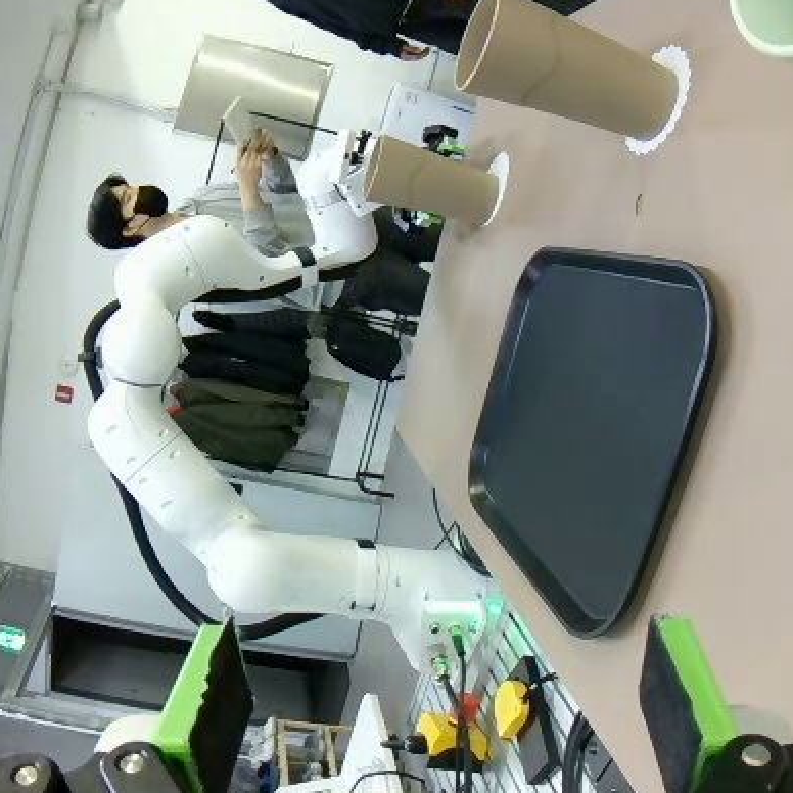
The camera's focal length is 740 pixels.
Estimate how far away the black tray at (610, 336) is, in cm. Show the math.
Real span: about 26.4 cm
Edges: (541, 593), (632, 258)
Apparent span = sqrt((632 - 541)^2 + (593 - 258)^2) = 347 px
Distance = focal length * real span / apparent span = 740 * 26.4 / 347 = 56.3 cm
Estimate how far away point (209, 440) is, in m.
4.25
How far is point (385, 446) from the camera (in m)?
4.76
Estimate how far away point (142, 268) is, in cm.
96.1
